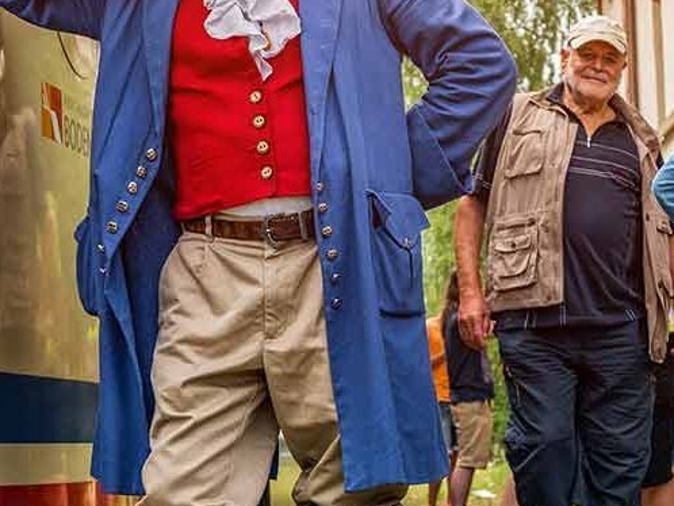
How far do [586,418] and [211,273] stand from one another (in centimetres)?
262

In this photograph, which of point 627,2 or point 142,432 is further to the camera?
point 627,2

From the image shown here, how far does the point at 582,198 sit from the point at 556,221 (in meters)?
0.12

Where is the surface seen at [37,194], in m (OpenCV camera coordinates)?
(-0.58, -0.11, 3.86)

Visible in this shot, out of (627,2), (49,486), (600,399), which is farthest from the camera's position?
(627,2)

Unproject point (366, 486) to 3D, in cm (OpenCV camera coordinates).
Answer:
(5, 44, 373)

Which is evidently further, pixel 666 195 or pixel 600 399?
pixel 600 399

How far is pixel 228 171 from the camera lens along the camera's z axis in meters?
3.87

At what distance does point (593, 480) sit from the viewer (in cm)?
619

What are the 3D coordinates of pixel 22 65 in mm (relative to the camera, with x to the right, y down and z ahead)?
(-608, -362, 3868)

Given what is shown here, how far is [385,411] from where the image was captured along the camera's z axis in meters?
3.76

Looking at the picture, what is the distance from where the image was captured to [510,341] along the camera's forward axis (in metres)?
6.27

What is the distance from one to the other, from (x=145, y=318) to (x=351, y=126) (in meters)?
0.55

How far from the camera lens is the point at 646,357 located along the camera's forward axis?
20.4ft

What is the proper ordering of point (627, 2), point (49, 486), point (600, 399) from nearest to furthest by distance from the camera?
point (49, 486) → point (600, 399) → point (627, 2)

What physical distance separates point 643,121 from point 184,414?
3147 mm

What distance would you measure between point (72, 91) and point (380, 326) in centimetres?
94

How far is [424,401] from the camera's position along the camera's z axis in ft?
12.7

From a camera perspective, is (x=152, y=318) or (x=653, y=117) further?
(x=653, y=117)

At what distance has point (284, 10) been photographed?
3.90m

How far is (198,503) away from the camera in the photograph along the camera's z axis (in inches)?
149

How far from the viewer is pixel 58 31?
407 centimetres

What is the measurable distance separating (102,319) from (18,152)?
14.2 inches
